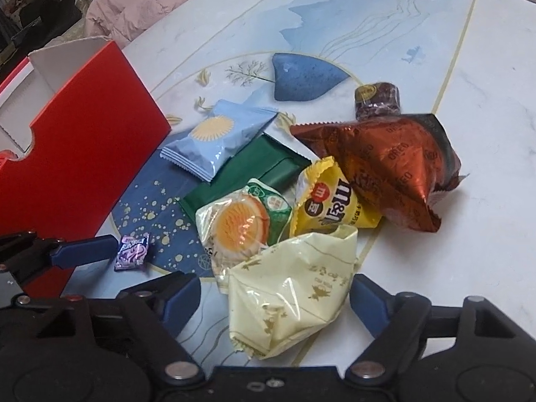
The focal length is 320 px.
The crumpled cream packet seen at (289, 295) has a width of 4.2 cm.
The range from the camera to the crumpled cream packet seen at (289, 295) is 12.9 cm.
